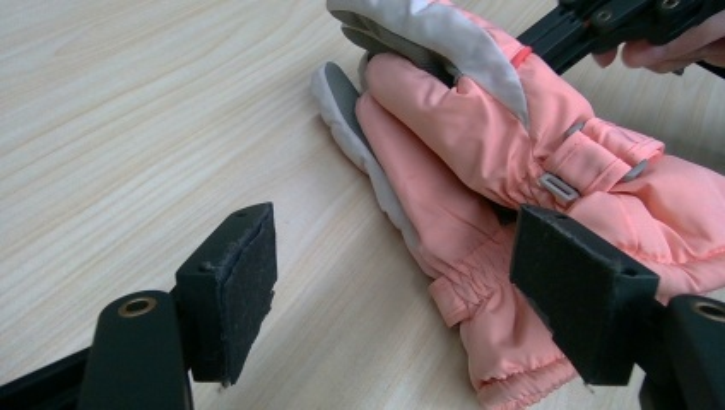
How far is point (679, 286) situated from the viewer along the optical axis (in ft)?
0.338

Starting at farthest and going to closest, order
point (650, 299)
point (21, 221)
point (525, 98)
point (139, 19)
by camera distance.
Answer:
point (139, 19), point (21, 221), point (525, 98), point (650, 299)

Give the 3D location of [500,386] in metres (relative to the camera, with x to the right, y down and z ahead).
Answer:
(0.058, 0.077, 0.156)

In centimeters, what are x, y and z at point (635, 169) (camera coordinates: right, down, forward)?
(9.6, -1.3, 13.0)

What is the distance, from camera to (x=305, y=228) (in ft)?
0.652

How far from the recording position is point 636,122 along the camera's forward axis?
304mm

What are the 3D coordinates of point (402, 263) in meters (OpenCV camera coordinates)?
(0.021, 0.031, 0.200)

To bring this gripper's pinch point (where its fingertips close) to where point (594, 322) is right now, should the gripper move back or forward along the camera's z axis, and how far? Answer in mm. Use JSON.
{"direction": "back", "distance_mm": 43}

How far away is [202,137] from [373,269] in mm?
125

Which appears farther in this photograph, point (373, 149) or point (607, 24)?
point (373, 149)

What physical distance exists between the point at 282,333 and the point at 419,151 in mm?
111

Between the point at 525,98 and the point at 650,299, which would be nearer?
the point at 650,299

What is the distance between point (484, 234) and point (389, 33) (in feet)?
0.349

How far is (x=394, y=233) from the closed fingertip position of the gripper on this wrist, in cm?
9.5

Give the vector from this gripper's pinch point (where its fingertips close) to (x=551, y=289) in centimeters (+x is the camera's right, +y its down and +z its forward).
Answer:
(3.3, 1.2, -2.9)

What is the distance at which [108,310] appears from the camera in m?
0.064

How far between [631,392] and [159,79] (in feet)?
1.054

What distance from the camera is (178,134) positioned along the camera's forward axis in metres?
0.214

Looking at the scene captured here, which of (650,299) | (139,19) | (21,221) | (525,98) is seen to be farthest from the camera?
(139,19)

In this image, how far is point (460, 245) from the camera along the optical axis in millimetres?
178

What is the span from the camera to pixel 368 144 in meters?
0.209

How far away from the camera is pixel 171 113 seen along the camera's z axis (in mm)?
220

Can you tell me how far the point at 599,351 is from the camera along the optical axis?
2.73 inches

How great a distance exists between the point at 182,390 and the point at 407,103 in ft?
0.498

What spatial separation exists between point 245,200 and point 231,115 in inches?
2.46

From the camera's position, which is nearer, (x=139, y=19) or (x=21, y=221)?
(x=21, y=221)

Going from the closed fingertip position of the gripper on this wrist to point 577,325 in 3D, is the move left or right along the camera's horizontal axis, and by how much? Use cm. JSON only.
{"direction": "right", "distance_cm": 3.4}
